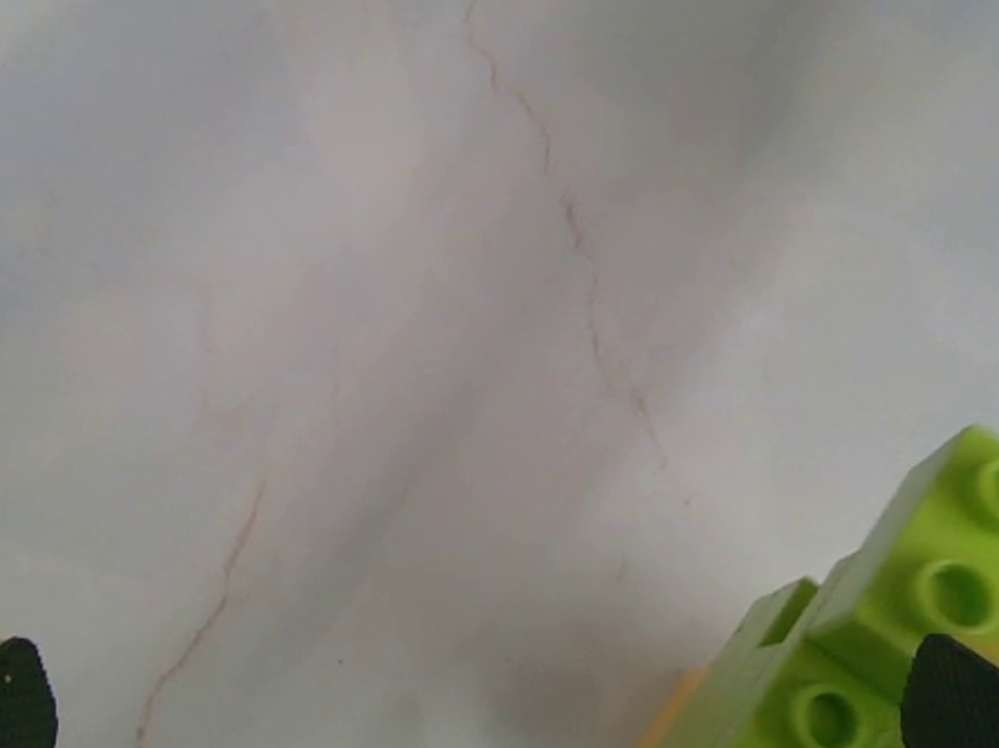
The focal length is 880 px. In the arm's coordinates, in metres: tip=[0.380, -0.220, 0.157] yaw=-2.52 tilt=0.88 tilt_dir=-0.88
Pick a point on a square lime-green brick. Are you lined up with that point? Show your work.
Square lime-green brick: pixel (988, 545)
Where the gripper would land if lowered straight down: (522, 721)
Offset right in the image ≈ 0.063 m
Offset up in the image ≈ 0.016 m
Image right, in the arm's axes = (cos(yaw), sin(yaw)) = (cos(-2.52), sin(-2.52)) = (-0.813, -0.582)
Image up, in the arm's axes = (-sin(yaw), cos(yaw)) = (0.582, -0.813)
Move = offset right × image right + offset up × image up = 0.063 × (-0.813, -0.582) + 0.016 × (0.582, -0.813) = (-0.042, -0.050) m
New position = tip + move = (0.380, -0.220) + (-0.042, -0.050) = (0.338, -0.270) m
Distance to move = √((-0.042)² + (-0.050)²) = 0.065 m
Lined up (within 0.02 m)? 0.065 ≥ 0.02, so no
